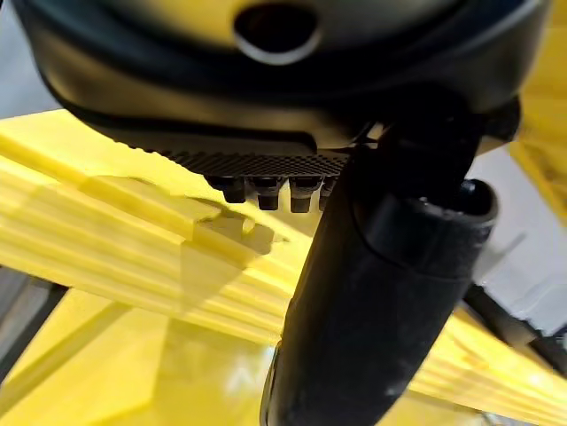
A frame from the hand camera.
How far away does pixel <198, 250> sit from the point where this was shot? ~13.3 cm
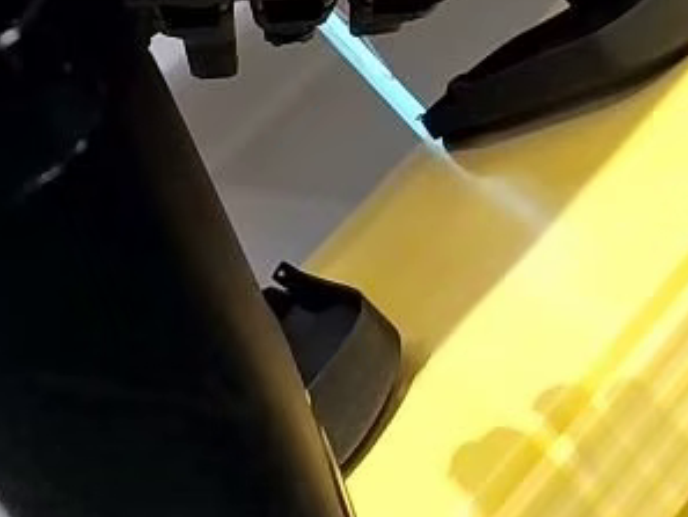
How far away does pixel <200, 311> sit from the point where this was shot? ~6.8 cm
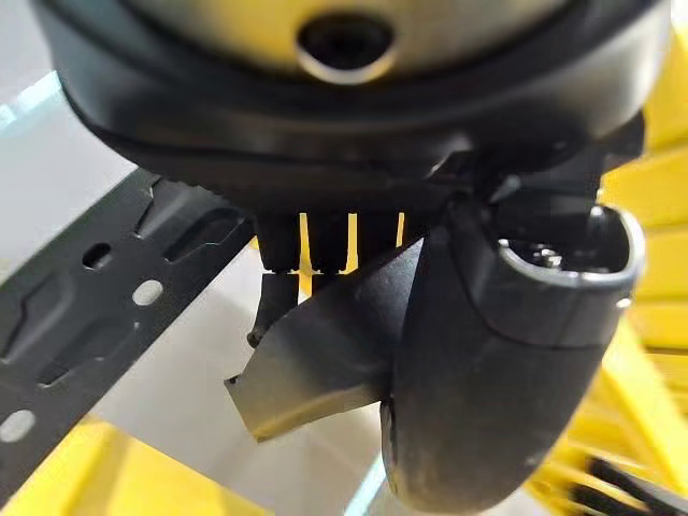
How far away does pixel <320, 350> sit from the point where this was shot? ~8.7 cm
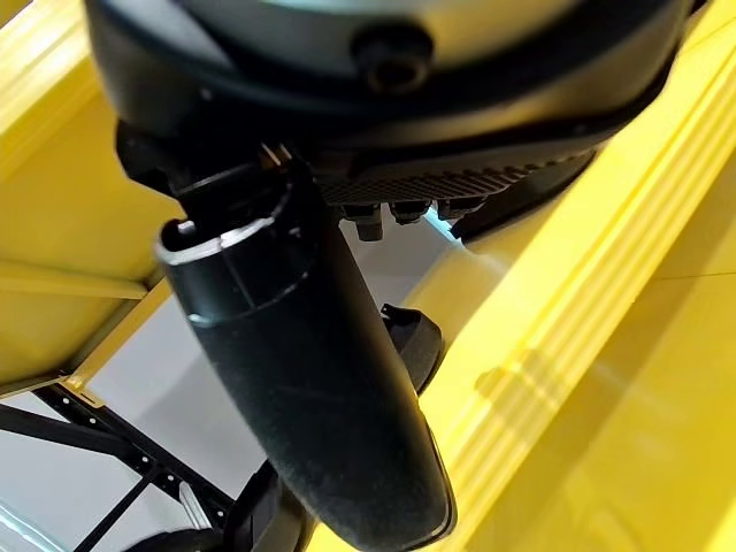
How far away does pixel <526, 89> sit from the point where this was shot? ~4.6 cm
